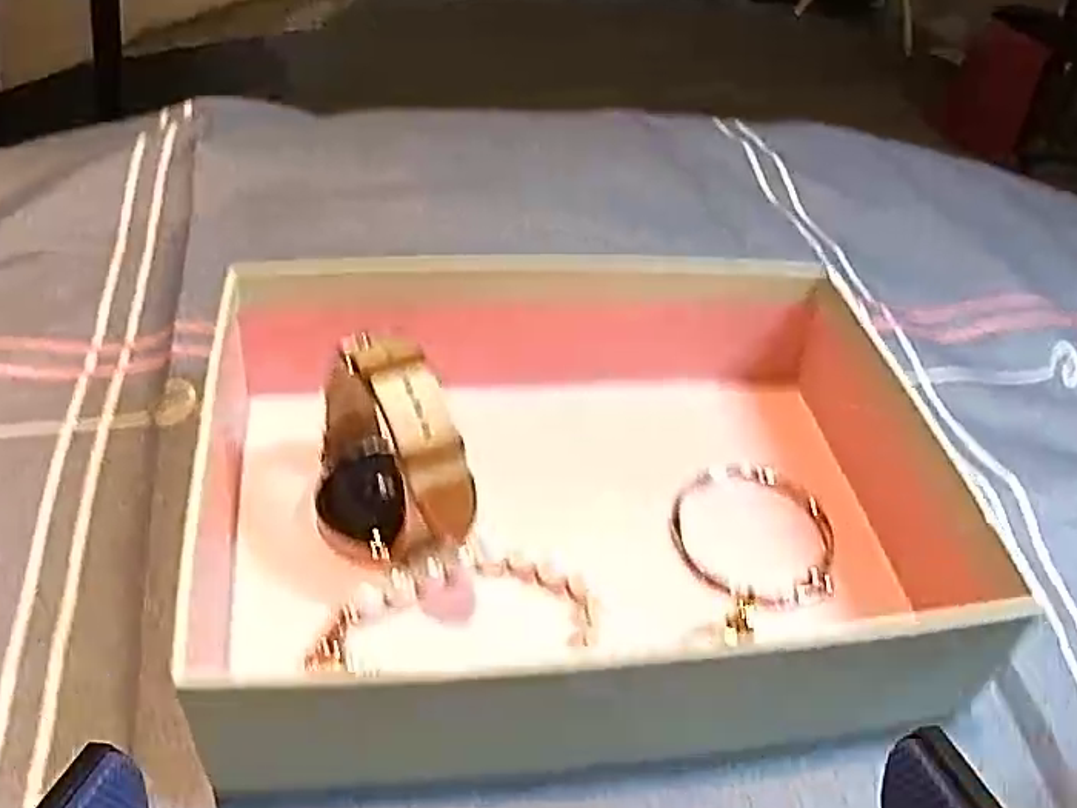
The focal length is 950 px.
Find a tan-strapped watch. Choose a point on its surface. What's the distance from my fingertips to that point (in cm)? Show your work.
Where the fingertips would meet: at (513, 723), depth ≈ 13.1 cm
Tan-strapped watch: at (425, 499), depth ≈ 22.9 cm
Forward = object depth - fingertip depth = 22.9 - 13.1 = 9.8 cm
Right of the fingertips ≈ -2.2 cm
Down from the fingertips ≈ -2.9 cm
Straight-line distance = sqrt(forward^2 + right^2 + down^2) = sqrt(9.8^2 + (-2.2)^2 + (-2.9)^2) = 10.5 cm
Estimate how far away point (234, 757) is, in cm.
19.2
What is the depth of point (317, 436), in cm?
29.6
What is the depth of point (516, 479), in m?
0.291
